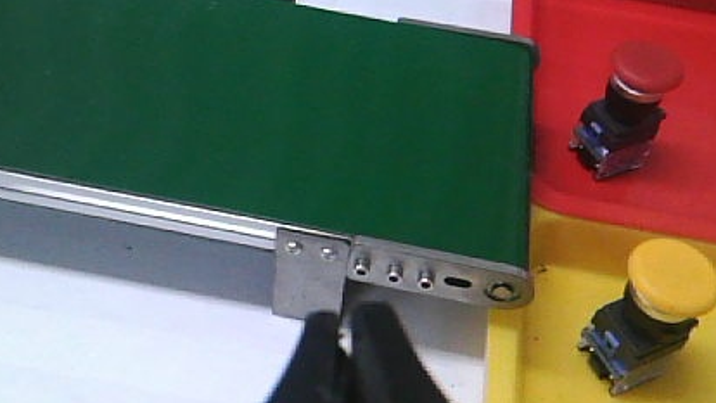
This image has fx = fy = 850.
- If x were measured leftward from the right edge, which of the yellow button at (677, 284) and the image centre would have the higher x, the centre or the object?
- The centre
- Which way should the camera turn, right or left, for the red button at (645, 66) to still be visible after whatever is at the centre of the current view has left the frame?
- Right
- Sorting detections by x descending, would the red button at (645, 66) come before or after an object sitting exactly at the image centre?
- Before
- In a Cartesian frame with y pointing up over the image, would subtracting the y of the yellow button at (677, 284) from the y of the red button at (645, 66) give a positive or negative number?
- Positive
